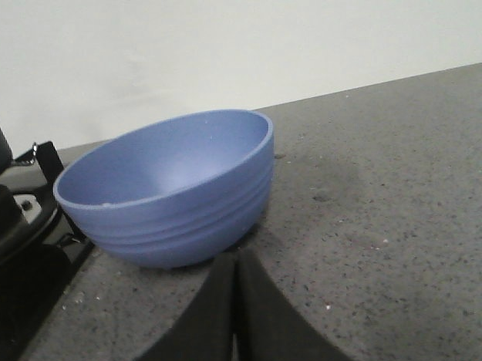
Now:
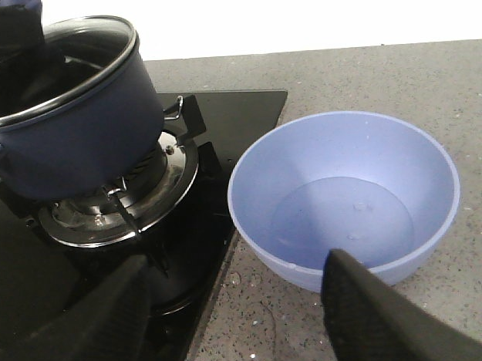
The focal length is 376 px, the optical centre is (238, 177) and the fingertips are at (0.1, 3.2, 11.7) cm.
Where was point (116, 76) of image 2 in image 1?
out of view
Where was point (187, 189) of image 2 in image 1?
[39, 231]
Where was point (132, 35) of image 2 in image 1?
out of view
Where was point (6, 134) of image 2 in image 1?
out of view
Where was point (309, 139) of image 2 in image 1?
[155, 147]
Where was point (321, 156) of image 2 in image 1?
[171, 164]
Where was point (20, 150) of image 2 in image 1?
out of view
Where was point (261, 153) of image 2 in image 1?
[104, 158]
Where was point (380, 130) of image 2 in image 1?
[220, 126]
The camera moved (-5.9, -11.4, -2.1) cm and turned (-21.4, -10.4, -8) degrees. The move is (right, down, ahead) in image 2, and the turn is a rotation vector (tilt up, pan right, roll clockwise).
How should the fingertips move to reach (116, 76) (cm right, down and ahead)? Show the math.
Match in image 1: out of view, so can't triangulate
Estimated depth ≈ 28.3 cm
Right of the camera = (x - centre x) * depth / focal length = (116 - 238) * 28.3 / 376 = -9.2 cm
Down from the camera = (y - centre y) * depth / focal length = (76 - 177) * 28.3 / 376 = -7.6 cm
Offset = (right, down, depth) - fingertips = (-9.2, -7.6, 28.3) - (0.1, 3.2, 11.7) = (-9.3, -10.8, 16.6) cm
Would the fingertips close on that exact spot? no
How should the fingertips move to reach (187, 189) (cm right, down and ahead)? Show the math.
Match in image 1: (39, 231)
Lens distortion: small
Without the rotation = (39, 231) rotated by (21.4, 10.4, 8) degrees = (120, 67)
Shift in y = 67 - 189 = -122 px
Pixels from centre = 67 - 177 = -110 px
Depth = (focal length * move down - pixels from centre * move ahead) / shift = (376 * (-11.4) - (-110) * (-2.1)) / (-122) = (-4286.4 - 231) / (-122) = -4517.4 / (-122) = 37.0 cm
Right of the camera = (x - centre x) * depth / focal length = (187 - 238) * 37.0 / 376 = -5.0 cm
Down from the camera = (y - centre y) * depth / focal length = (189 - 177) * 37.0 / 376 = 1.2 cm
Offset = (right, down, depth) - fingertips = (-5.0, 1.2, 37.0) - (0.1, 3.2, 11.7) = (-5.1, -2.0, 25.3) cm
Would the fingertips close on that exact spot? no
